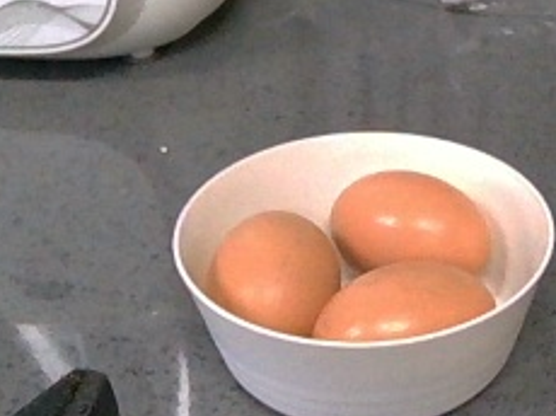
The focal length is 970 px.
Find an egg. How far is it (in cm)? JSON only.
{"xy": [400, 301], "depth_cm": 27.5}
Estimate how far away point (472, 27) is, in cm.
57.3
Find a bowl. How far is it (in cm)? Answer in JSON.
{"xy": [390, 385], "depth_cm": 26.9}
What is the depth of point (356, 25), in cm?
57.7
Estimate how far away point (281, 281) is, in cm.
29.0
